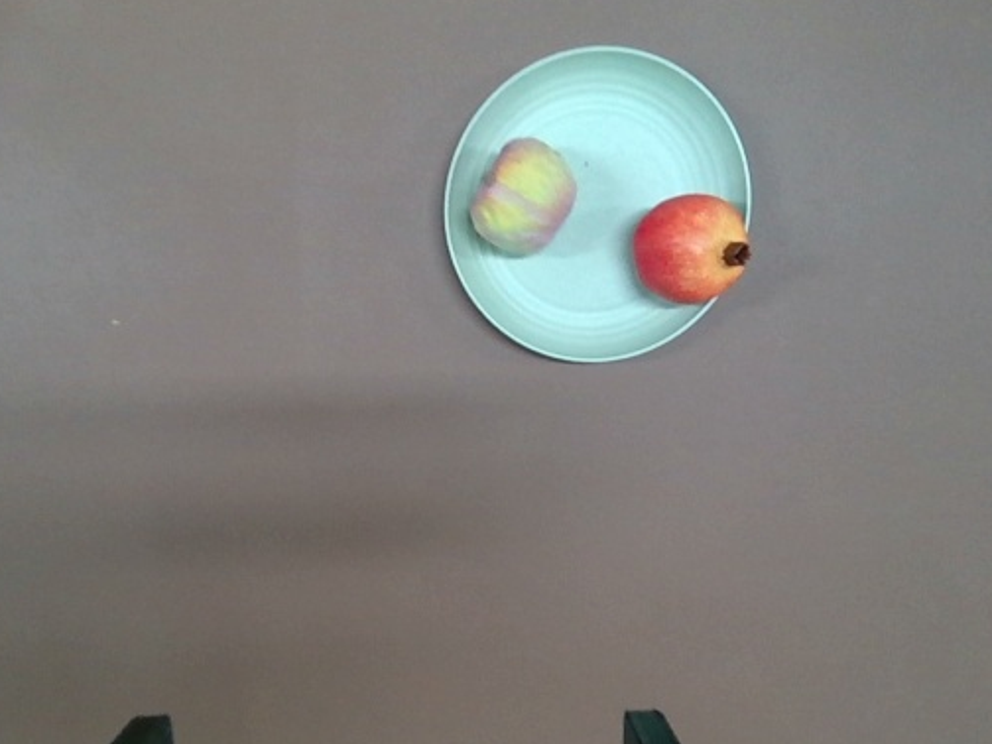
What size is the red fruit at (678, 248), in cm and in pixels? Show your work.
Real size ≈ 7.6 cm
Edges: (634, 248), (748, 248)
Size in pixels = 748 − 634 = 114 px
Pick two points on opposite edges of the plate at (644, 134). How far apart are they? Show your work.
Real size ≈ 22.6 cm
Edges: (529, 347), (659, 58)
Size in pixels = √((659 − 529)² + (347 − 58)²) = 317 px
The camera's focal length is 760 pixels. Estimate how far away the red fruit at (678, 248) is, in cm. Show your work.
Depth = focal length × real size ÷ size in pixels = 760 × 7.6 ÷ 114 = 50.7 cm
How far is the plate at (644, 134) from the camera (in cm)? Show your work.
Depth = focal length × real size ÷ size in pixels = 760 × 22.6 ÷ 317 = 54.2 cm
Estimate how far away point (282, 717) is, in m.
0.692
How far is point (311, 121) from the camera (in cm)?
58.3
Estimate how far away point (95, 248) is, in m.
0.614
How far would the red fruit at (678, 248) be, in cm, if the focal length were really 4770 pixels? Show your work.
Depth = focal length × real size ÷ size in pixels = 4770 × 7.6 ÷ 114 = 318.0 cm
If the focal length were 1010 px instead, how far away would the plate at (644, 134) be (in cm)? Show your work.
Depth = focal length × real size ÷ size in pixels = 1010 × 22.6 ÷ 317 = 72.0 cm
